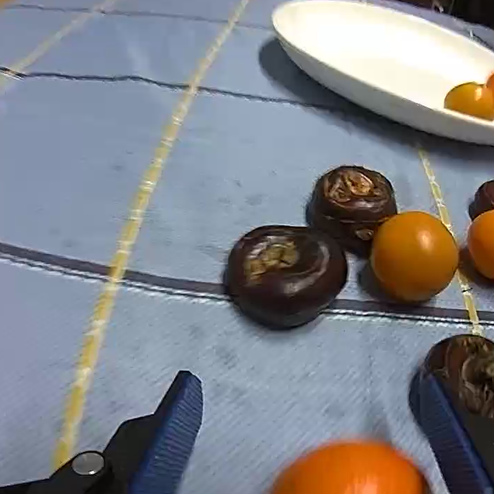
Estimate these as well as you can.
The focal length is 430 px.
[request] Ignore everything else; how wide is the dark brown fruit at 284,274?
[1] 1.8 in [2] 1.3 in
[reply] 1
[request] Tell me how far it is between the blue checked cloth at 63,103 and the dark brown fruit at 284,274.
[1] 4.8 in [2] 8.0 in
[reply] 2
[request] closest to cam between the blue checked cloth and the white plate?
[1] the blue checked cloth [2] the white plate
[reply] 1
[request] How far away from the viewer does the dark brown fruit at 284,274 sit?
[1] 11.9 in [2] 6.1 in
[reply] 2
